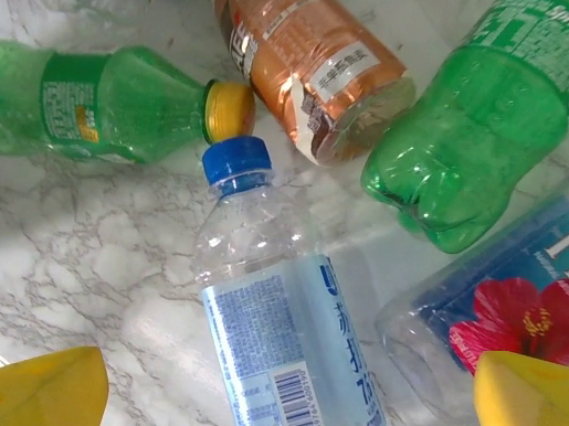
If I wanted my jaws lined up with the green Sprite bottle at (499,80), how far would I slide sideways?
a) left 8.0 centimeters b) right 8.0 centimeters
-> b)
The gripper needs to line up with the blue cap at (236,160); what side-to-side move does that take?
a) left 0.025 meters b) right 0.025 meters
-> a)
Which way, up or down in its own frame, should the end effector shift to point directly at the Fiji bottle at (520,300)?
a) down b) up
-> a)
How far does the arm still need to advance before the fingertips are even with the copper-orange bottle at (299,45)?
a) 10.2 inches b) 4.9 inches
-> b)
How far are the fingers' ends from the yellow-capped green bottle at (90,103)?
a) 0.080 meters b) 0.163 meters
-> b)
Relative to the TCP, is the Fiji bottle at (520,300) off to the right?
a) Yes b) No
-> a)
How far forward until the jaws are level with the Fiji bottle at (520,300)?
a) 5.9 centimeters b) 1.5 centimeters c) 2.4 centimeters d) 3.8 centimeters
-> a)
